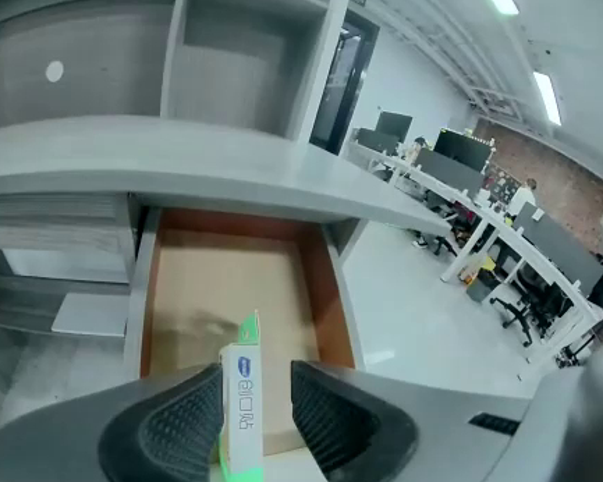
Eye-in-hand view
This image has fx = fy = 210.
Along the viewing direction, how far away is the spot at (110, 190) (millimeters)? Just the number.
77
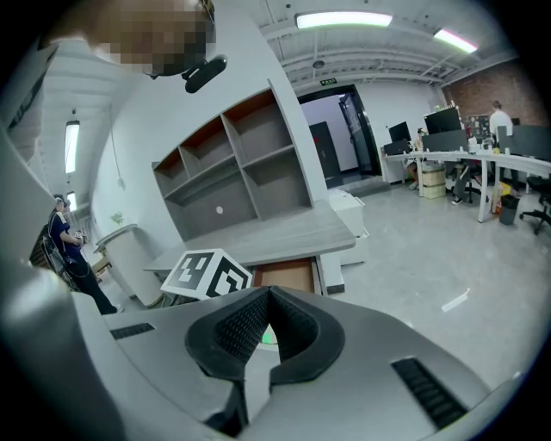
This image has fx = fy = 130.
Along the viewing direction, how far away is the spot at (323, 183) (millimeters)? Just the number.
625
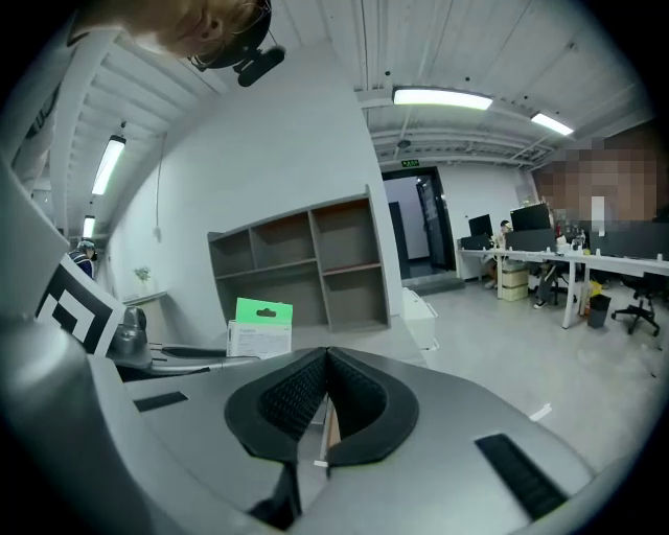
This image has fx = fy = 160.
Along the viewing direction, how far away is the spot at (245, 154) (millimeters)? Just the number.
758
